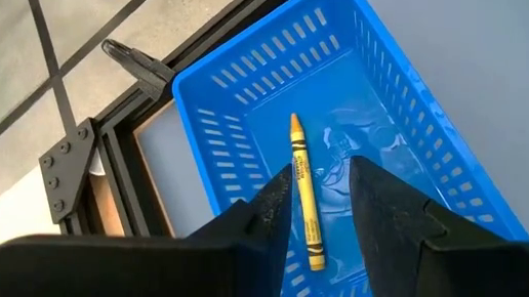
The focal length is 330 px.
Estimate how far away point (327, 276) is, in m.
0.19
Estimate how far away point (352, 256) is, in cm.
18.6
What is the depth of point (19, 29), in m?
1.86
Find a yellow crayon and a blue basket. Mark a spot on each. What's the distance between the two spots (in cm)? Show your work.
Yellow crayon: at (303, 183), depth ≈ 19.6 cm
Blue basket: at (434, 159), depth ≈ 15.7 cm
Gap across the image ≈ 6.3 cm
Depth gap = 19.6 − 15.7 = 3.9 cm
Total distance = √(gap across the image² + depth gap²) = √(6.3² + 3.9²) = 7.4 cm
